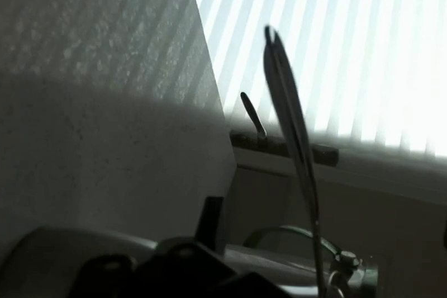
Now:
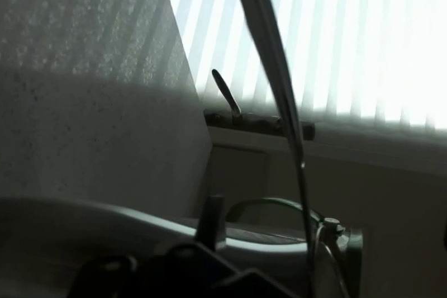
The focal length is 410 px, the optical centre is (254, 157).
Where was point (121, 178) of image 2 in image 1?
[150, 203]
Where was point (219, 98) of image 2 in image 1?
[246, 119]
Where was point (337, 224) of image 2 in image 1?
[353, 258]
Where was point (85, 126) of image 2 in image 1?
[121, 157]
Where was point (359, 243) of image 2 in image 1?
[374, 280]
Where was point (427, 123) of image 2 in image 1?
out of view
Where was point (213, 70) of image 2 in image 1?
[241, 92]
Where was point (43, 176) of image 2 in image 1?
[82, 205]
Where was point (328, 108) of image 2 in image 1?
[353, 134]
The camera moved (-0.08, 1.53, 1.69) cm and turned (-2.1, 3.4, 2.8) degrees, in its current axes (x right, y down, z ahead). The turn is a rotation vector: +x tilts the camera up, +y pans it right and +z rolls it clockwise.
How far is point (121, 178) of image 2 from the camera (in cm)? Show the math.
Same point in image 1: (150, 203)
Lens distortion: small
Without the rotation = (150, 203) rotated by (2.1, -3.4, -2.8) degrees = (126, 194)
Disparity in y = 194 - 178 = 16 px
Pixels from centre = 194 - 157 = 37 px
Depth = (focal length × move down - pixels from centre × move ahead) / disparity = (410 × 1.53 - 37 × 1.69) / 16 = (627.3 - 62.53) / 16 = 564.77 / 16 = 35.3 cm
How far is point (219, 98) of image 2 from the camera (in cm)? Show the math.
Same point in image 1: (246, 119)
Lens distortion: small
Without the rotation = (246, 119) rotated by (2.1, -3.4, -2.8) degrees = (219, 105)
Disparity in y = 105 - 98 = 7 px, too small to triangulate
Depth ≈ 85.7 cm
